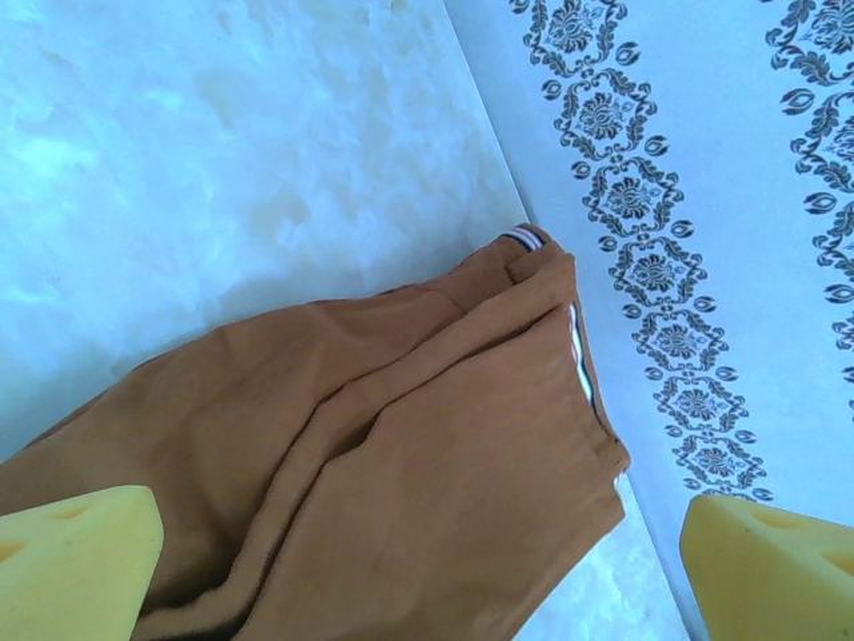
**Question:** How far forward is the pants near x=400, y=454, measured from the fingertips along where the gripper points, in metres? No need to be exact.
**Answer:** 0.13 metres.

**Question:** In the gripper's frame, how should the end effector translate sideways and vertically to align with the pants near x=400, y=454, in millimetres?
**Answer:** Left 10 millimetres, down 97 millimetres.

